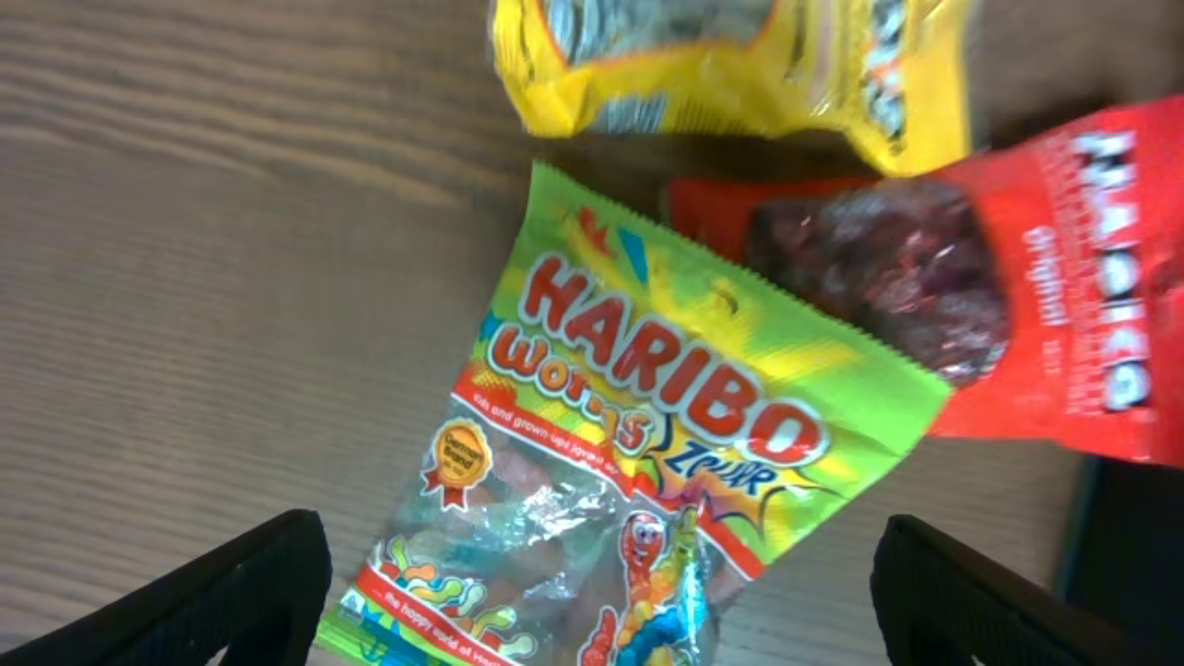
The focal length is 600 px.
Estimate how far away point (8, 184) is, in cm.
23.4
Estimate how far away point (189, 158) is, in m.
0.23
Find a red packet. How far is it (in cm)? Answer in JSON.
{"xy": [1075, 195], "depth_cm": 18.7}
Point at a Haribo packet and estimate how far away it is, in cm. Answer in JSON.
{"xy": [766, 67], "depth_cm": 18.2}
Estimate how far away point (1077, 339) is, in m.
0.18
